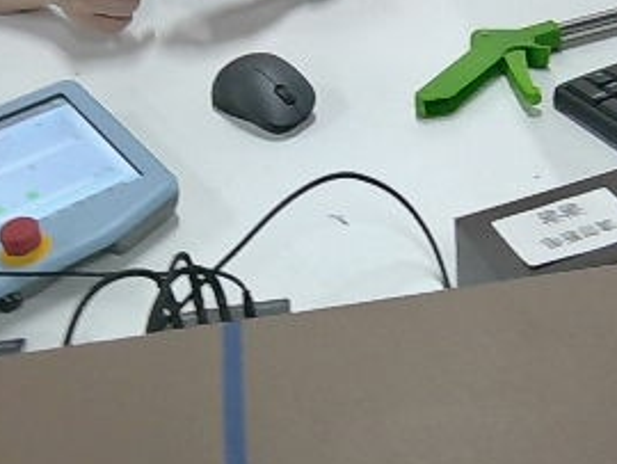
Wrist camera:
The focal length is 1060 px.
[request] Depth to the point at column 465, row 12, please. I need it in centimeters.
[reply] 102.4 cm.
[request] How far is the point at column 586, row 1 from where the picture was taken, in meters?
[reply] 0.999 m.
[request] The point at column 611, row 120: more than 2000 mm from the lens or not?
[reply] No.
